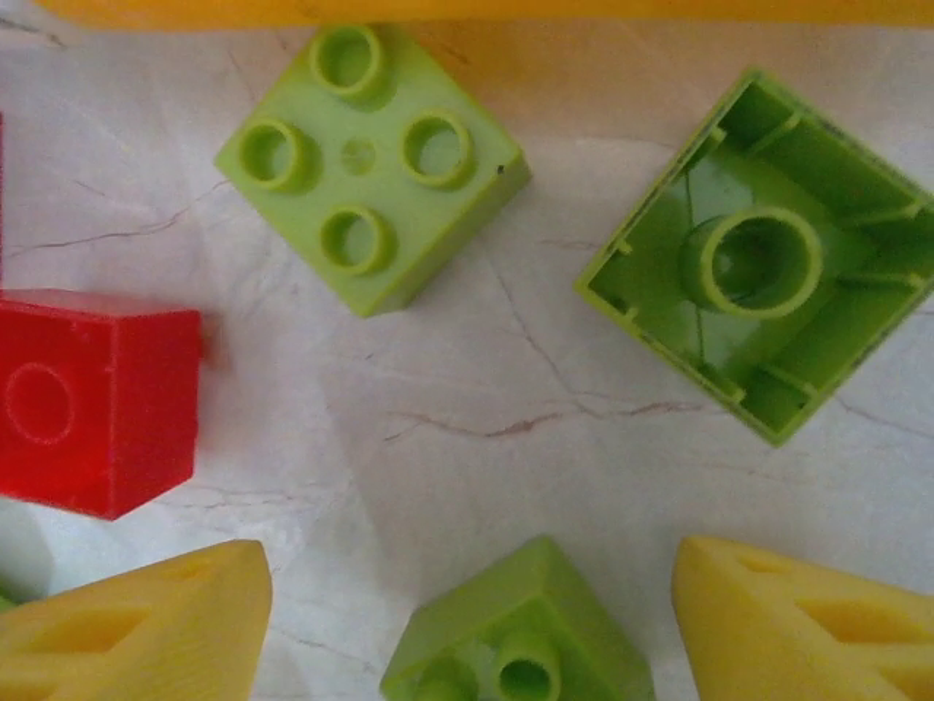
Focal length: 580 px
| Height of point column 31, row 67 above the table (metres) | 0.00 |
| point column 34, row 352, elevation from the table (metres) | 0.02 |
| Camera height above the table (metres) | 0.09 |
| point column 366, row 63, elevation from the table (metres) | 0.02 |
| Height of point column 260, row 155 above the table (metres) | 0.02 |
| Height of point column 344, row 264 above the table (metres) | 0.02 |
